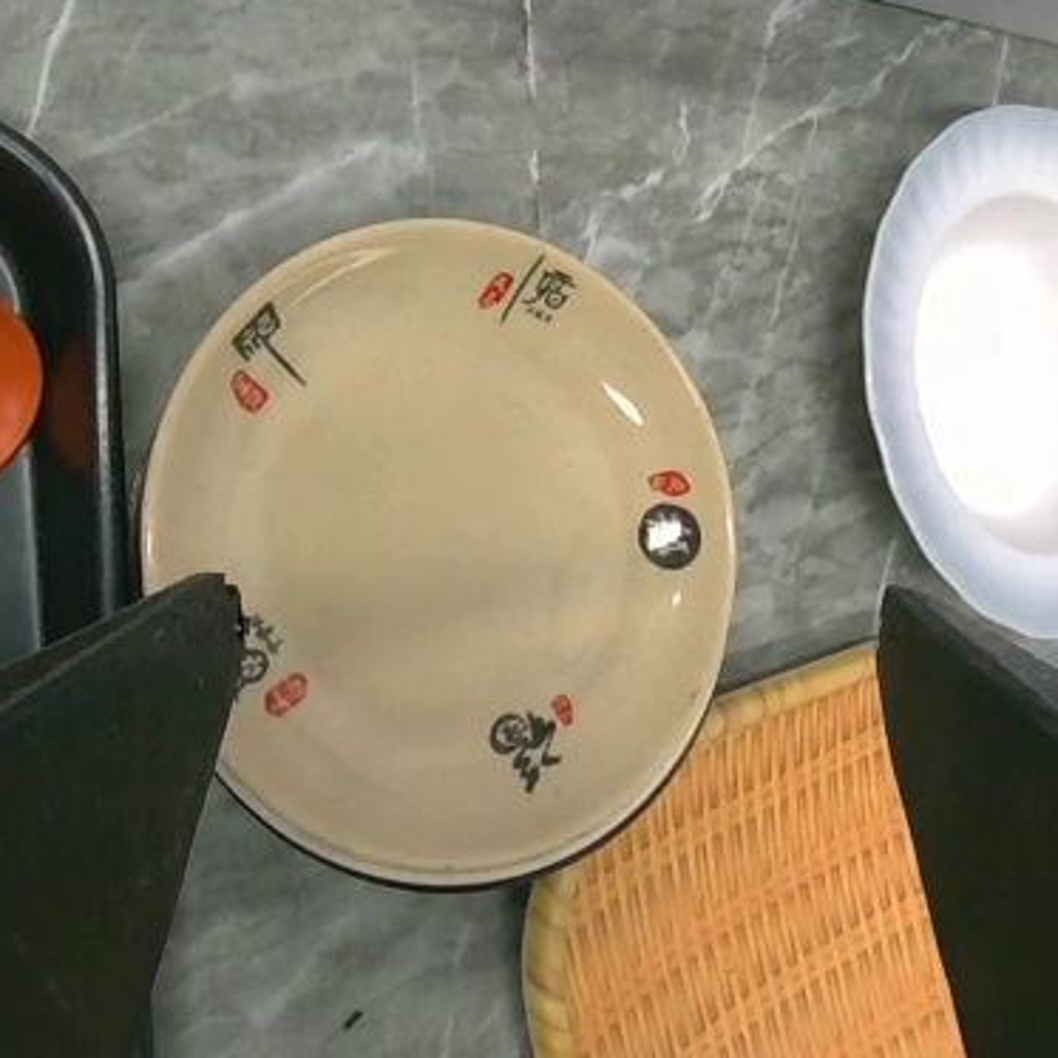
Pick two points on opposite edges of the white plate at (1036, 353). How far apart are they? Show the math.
Actual size ≈ 17.8 cm
Edges: (1026, 110), (1049, 637)
Apparent size = √((1049 − 1026)² + (637 − 110)²) = 528 px
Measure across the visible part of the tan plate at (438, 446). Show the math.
Actual size ≈ 15.5 cm
Edges: (324, 242), (569, 859)
Apparent size = √((569 − 324)² + (859 − 242)²) = 664 px
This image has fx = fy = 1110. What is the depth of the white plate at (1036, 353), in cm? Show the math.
Distance = focal length × actual size ÷ apparent size = 1110 × 17.8 ÷ 528 = 37.4 cm
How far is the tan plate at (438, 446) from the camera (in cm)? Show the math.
Distance = focal length × actual size ÷ apparent size = 1110 × 15.5 ÷ 664 = 25.9 cm
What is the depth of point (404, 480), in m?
0.270
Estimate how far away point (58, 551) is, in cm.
24.0
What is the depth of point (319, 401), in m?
0.258
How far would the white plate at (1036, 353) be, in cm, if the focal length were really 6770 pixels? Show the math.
Distance = focal length × actual size ÷ apparent size = 6770 × 17.8 ÷ 528 = 228.2 cm
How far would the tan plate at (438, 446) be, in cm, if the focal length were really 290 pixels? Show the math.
Distance = focal length × actual size ÷ apparent size = 290 × 15.5 ÷ 664 = 6.8 cm
